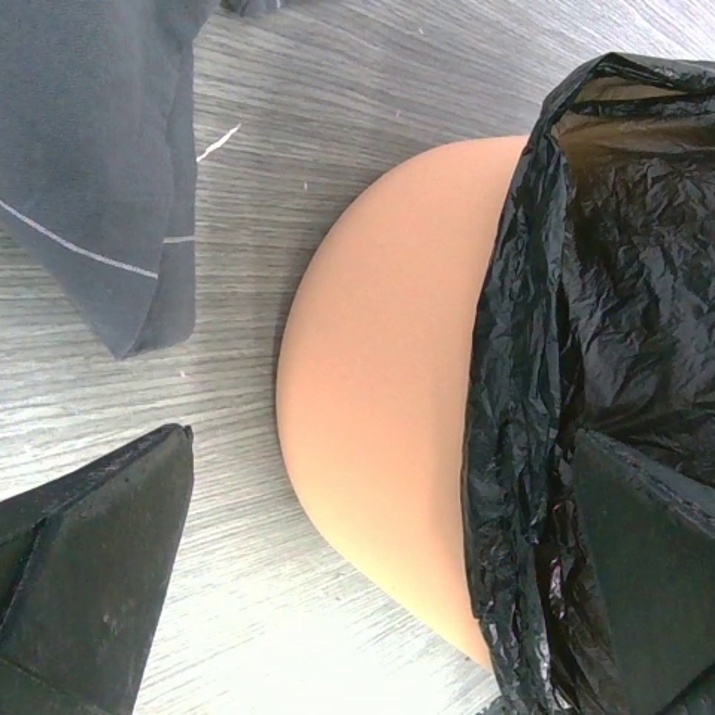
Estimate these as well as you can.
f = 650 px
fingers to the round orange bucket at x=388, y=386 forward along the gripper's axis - 4 centimeters.
